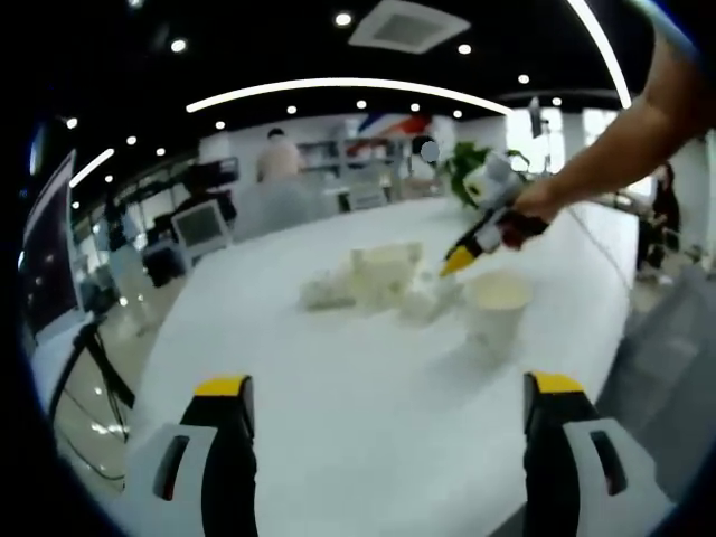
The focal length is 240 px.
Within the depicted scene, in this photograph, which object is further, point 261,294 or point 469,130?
point 469,130

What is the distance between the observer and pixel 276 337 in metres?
0.333

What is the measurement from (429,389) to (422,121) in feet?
21.860

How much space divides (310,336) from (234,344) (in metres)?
0.135

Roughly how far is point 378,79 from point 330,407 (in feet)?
14.247

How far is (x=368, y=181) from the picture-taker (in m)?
3.019

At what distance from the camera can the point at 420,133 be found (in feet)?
17.720

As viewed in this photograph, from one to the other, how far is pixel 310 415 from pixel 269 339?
0.162m

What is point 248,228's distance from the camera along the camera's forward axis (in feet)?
3.262

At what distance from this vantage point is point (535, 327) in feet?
0.928

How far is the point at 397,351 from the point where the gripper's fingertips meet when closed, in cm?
17.0

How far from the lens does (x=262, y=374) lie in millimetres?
262

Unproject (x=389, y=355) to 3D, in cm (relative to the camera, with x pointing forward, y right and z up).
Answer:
(28.2, 1.0, -9.8)

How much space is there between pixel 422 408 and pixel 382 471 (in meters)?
0.077

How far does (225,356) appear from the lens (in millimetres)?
293

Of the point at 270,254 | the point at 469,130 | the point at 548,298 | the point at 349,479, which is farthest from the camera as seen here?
the point at 469,130

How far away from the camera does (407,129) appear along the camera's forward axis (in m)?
5.237

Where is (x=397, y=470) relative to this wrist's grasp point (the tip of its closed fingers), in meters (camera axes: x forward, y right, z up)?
(0.025, 0.016, -0.111)

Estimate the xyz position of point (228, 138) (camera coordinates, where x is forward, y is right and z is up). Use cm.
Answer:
(356.7, -317.2, 284.8)

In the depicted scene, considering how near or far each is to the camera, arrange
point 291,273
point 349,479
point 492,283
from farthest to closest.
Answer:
point 291,273
point 492,283
point 349,479

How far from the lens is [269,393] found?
0.233 meters

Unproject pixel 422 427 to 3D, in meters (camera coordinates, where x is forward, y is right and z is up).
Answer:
(0.186, 0.037, -0.141)

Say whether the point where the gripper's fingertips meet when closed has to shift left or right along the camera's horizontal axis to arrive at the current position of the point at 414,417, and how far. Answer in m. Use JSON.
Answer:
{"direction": "right", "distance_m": 0.034}

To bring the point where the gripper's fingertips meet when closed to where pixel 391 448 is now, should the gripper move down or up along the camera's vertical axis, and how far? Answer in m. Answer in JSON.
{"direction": "down", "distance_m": 0.101}

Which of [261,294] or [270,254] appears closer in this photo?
[261,294]

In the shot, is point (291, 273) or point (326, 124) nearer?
point (291, 273)

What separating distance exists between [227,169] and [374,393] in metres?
3.116
